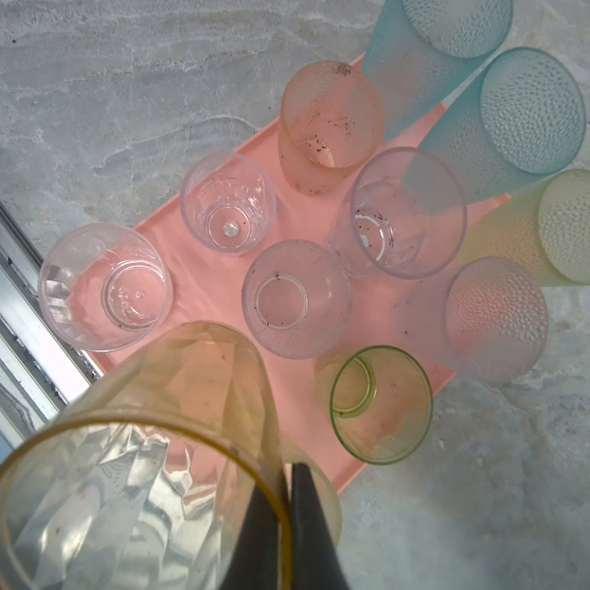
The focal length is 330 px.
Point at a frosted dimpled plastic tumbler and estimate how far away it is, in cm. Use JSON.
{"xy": [509, 132], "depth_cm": 20.9}
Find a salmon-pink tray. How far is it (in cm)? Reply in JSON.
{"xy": [207, 273], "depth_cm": 28.7}
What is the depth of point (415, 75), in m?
0.223
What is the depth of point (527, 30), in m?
0.359
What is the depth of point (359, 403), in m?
0.297
